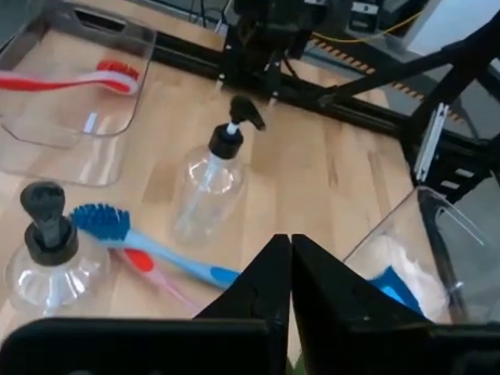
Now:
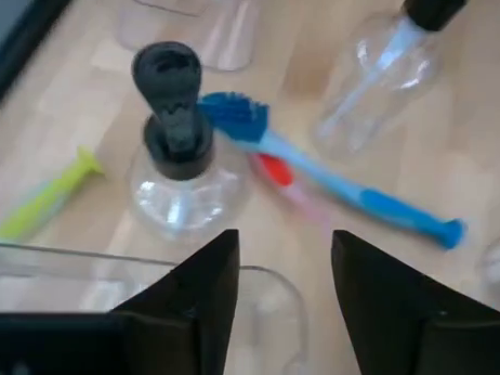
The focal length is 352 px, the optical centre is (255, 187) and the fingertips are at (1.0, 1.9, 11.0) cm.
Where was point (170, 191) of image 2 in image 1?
[45, 276]
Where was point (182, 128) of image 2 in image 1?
[53, 230]
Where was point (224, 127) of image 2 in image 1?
[91, 230]
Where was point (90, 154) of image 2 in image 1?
out of view
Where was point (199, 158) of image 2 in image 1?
[69, 249]
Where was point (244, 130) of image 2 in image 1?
[110, 231]
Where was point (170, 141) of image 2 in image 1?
[45, 238]
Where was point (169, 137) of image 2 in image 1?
[45, 235]
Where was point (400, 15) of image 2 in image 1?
[208, 150]
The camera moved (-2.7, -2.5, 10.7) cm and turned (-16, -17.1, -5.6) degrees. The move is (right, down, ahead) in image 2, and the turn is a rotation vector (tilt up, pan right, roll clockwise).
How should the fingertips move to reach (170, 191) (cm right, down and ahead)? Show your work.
Match in image 1: (45, 276)
Lens distortion: small
Corrected for the turn = (45, 276) rotated by (16, 17.1, 5.6) degrees = (170, 158)
Disparity in y = 158 - 191 = -33 px
Pixels from centre = 158 - 187 = -29 px
Depth = (focal length * move down - pixels from centre * move ahead) / disparity = (352 * (-2.5) - (-29) * 10.7) / (-33) = (-880 - (-310.3)) / (-33) = -569.7 / (-33) = 17.3 cm
Right of the camera = (x - centre x) * depth / focal length = (170 - 255) * 17.3 / 352 = -4.2 cm
Down from the camera = (y - centre y) * depth / focal length = (191 - 187) * 17.3 / 352 = 0.2 cm
Offset = (right, down, depth) - fingertips = (-4.2, 0.2, 17.3) - (1.0, 1.9, 11.0) = (-5.2, -1.7, 6.3) cm
Is that point where the fingertips would close? no
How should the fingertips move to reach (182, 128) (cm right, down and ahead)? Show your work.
Match in image 1: (53, 230)
Lens distortion: small, but the shift is too small to rely on once the turn is undone
Estimated depth ~ 13.2 cm
Right of the camera = (x - centre x) * depth / focal length = (182 - 255) * 13.2 / 352 = -2.7 cm
Down from the camera = (y - centre y) * depth / focal length = (128 - 187) * 13.2 / 352 = -2.2 cm
Offset = (right, down, depth) - fingertips = (-2.7, -2.2, 13.2) - (1.0, 1.9, 11.0) = (-3.7, -4.1, 2.2) cm
Is that point where the fingertips would close? no
